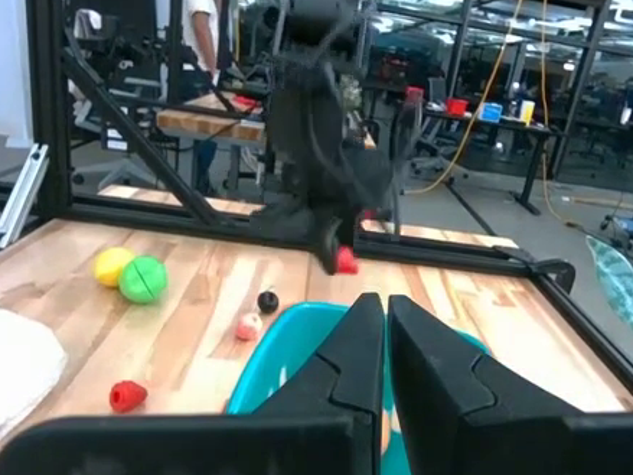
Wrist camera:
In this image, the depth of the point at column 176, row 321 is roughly 48.6 centimetres.
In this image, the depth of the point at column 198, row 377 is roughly 41.3 centimetres.
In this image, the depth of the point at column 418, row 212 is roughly 317.2 centimetres.
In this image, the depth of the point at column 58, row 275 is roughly 53.7 centimetres.
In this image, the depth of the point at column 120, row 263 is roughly 51.1 centimetres.
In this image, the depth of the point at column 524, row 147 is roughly 382.0 centimetres.
